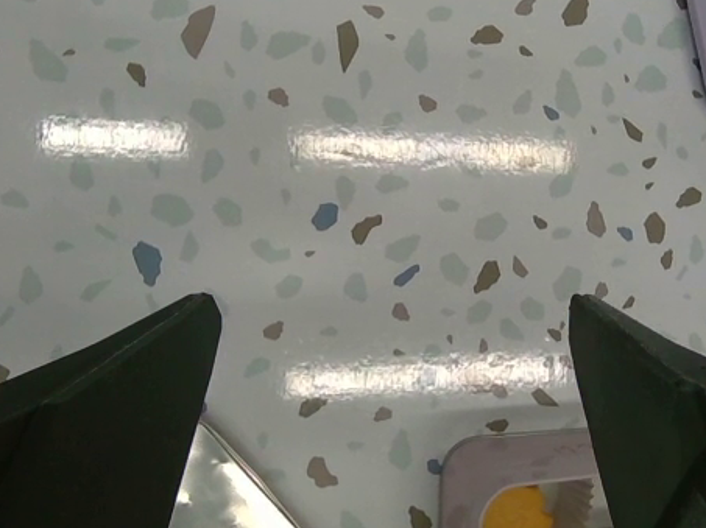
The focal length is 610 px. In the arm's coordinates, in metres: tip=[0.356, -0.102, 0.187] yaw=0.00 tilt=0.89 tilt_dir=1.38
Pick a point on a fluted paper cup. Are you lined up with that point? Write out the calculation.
Fluted paper cup: pixel (578, 513)
Where the gripper would land if lowered straight down: (325, 260)
Gap right in the picture ≈ 0.131 m
Gap up in the picture ≈ -0.133 m
Picture right, in the arm's axes = (cos(yaw), sin(yaw)) = (cos(0.00), sin(0.00)) = (1.000, 0.000)
Picture up, in the arm's axes = (-sin(yaw), cos(yaw)) = (0.000, 1.000)
Move = gap right * picture right + gap up * picture up = 0.131 * (1.000, 0.000) + (-0.133) * (0.000, 1.000) = (0.131, -0.133) m
Target = tip + move = (0.356, -0.102) + (0.131, -0.133) = (0.487, -0.235) m
Length of the move = sqrt(0.131^2 + (-0.133)^2) = 0.187 m
Lined up (within 0.02 m)? 0.187 >= 0.02, so no
